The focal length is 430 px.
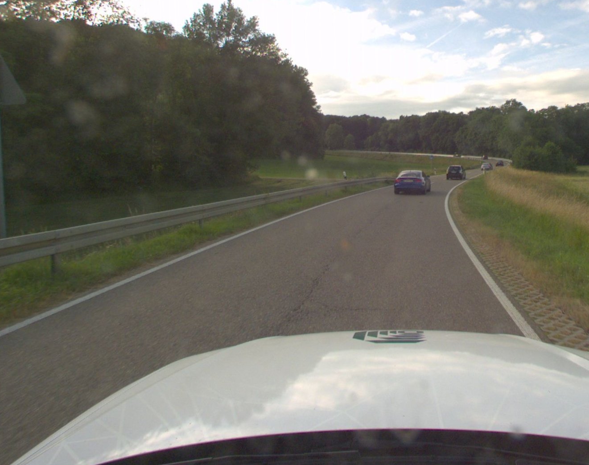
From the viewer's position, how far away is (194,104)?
45.1 m

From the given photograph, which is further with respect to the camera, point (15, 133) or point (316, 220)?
point (15, 133)

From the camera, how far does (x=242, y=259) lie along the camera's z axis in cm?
757

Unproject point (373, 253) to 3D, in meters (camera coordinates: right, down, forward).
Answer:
(1.46, 0.37, 7.76)

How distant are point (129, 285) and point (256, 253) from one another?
2.37 metres

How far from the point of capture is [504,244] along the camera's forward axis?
8033mm

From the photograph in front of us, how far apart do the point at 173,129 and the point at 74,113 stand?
8.80m

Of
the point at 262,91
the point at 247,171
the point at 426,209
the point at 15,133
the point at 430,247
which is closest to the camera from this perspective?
the point at 430,247

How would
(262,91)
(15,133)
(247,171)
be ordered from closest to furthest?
(15,133) < (247,171) < (262,91)

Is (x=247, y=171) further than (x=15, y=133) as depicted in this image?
Yes

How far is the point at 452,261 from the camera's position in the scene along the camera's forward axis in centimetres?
671

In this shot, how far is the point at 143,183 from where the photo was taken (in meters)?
45.4

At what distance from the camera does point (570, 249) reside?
293 inches

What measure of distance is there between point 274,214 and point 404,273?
8.08 metres

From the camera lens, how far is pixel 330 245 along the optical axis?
8.60 m

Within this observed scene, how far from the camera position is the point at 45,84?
37257mm

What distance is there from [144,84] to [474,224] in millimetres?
37891

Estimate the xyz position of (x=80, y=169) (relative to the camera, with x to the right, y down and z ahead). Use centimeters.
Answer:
(-1746, -553, 4054)

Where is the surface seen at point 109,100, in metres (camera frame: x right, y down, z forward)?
(-14.61, -10.79, 37.94)

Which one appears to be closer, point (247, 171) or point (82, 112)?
point (82, 112)

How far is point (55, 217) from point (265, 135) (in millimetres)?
18219

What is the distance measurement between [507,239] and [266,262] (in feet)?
16.3

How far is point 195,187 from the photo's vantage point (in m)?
45.4
